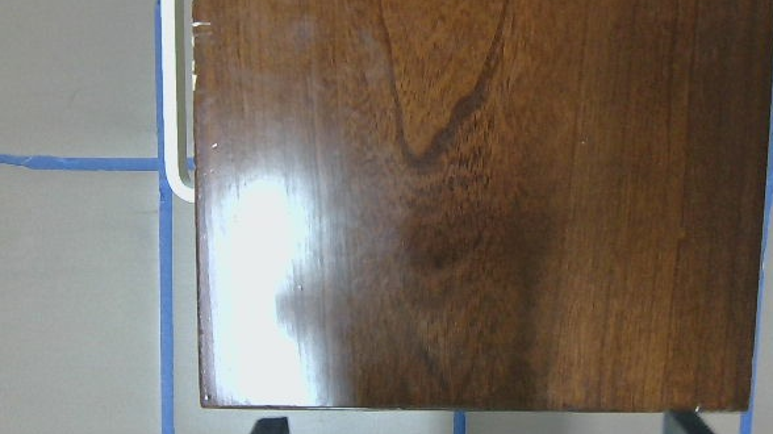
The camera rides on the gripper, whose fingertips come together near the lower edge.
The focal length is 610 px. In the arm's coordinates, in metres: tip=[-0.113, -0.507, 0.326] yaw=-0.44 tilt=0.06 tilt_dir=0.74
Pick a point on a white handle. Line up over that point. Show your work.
White handle: at (176, 176)
Spot straight below the gripper: (447, 317)
Offset right in the image ≈ -0.141 m
Offset up in the image ≈ 0.070 m
Image right, in the arm's axes = (cos(yaw), sin(yaw)) = (cos(-0.44), sin(-0.44)) = (0.905, -0.426)
Image up, in the arm's axes = (-sin(yaw), cos(yaw)) = (0.426, 0.905)
Move = offset right * image right + offset up * image up = -0.141 * (0.905, -0.426) + 0.070 * (0.426, 0.905) = (-0.098, 0.123) m
New position = tip + move = (-0.113, -0.507) + (-0.098, 0.123) = (-0.211, -0.384) m
Length of the move = sqrt((-0.098)^2 + 0.123^2) = 0.157 m
Lined up to begin with (within 0.02 m)? 0.157 >= 0.02, so no
